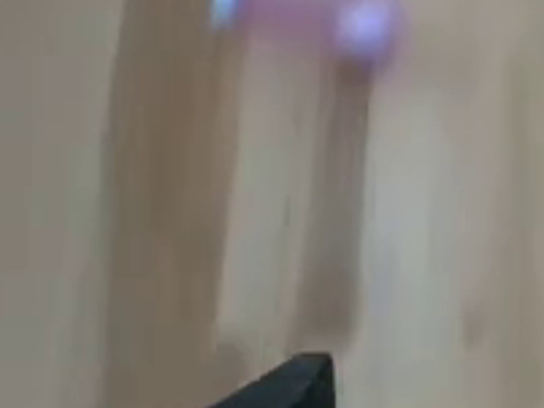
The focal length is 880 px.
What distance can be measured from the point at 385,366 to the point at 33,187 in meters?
0.128

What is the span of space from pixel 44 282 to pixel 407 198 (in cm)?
11.9

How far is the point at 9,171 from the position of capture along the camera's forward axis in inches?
12.29

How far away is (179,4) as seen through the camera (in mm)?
332

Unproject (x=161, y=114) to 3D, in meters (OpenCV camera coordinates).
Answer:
(-0.035, -0.030, 0.317)

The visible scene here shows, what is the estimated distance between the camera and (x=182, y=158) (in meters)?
0.312

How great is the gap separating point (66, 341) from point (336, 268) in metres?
0.087

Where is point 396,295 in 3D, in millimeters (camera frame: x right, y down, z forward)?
(42, 31, 292)

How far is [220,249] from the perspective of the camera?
30.0cm

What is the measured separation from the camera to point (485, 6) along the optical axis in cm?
32.9

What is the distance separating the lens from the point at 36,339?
0.960 ft

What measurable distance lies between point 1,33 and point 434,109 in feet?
0.491

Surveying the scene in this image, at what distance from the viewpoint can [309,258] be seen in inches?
11.72

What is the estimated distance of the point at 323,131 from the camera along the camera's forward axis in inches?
12.34

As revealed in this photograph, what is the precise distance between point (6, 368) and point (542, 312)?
0.559ft

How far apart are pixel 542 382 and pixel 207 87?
6.06 inches

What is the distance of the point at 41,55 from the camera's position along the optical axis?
1.071 ft

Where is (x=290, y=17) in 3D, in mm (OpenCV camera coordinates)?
(9, -68, 329)
